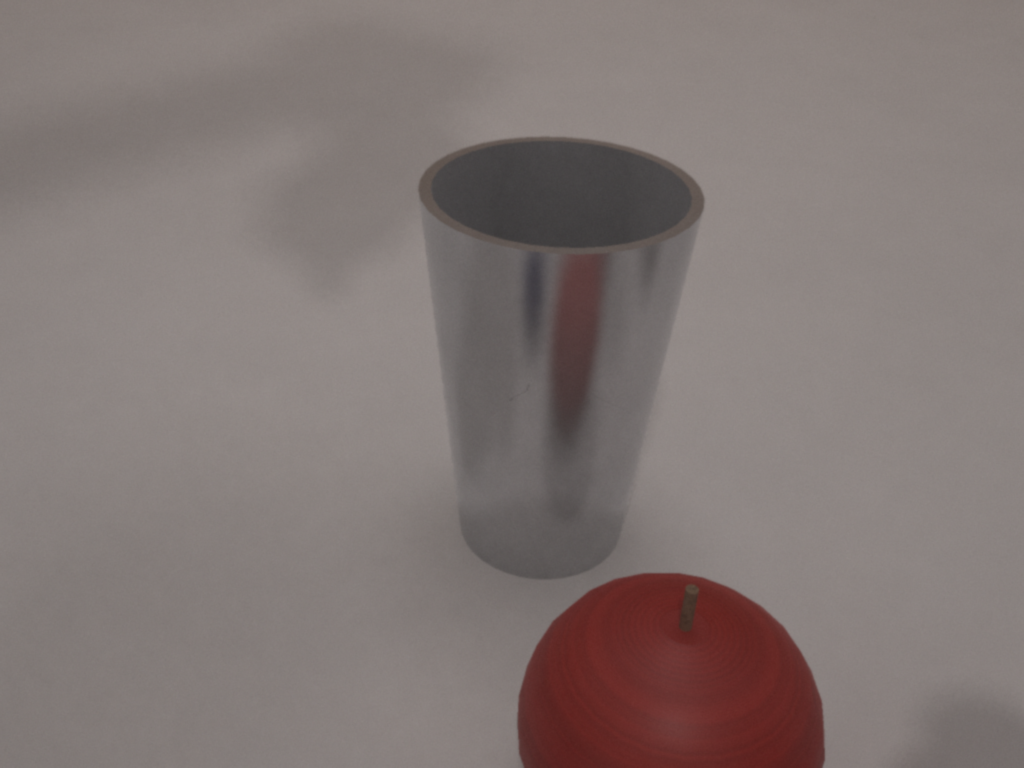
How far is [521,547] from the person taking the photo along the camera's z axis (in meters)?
0.282

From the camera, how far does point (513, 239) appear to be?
0.937ft

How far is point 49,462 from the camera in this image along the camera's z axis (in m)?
0.325

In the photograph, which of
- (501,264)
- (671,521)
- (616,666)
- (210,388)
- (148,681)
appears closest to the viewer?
(616,666)

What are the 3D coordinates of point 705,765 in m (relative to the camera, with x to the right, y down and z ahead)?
(0.035, 0.068, 0.185)

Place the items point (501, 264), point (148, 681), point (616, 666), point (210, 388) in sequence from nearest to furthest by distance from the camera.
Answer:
point (616, 666) < point (501, 264) < point (148, 681) < point (210, 388)

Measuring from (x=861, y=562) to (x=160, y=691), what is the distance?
0.195 meters

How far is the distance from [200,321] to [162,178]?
0.144m

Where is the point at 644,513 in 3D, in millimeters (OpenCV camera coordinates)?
(40, 39, 314)

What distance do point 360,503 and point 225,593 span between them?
0.050m

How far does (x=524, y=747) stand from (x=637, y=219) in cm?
13.9

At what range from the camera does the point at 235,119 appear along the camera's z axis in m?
0.578

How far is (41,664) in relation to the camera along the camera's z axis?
25.9 cm

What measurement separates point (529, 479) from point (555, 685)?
73mm

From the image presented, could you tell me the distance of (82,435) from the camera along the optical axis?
0.337 m

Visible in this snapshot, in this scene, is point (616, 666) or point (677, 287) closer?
point (616, 666)

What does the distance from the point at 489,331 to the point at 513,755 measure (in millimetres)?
99

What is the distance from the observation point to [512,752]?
242 millimetres

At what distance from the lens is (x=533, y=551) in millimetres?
282

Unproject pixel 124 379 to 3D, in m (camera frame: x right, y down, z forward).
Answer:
(-0.137, -0.002, 0.364)

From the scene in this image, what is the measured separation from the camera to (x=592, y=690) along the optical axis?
194 mm

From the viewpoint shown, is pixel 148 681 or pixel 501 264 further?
pixel 148 681

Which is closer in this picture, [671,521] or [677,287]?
[677,287]
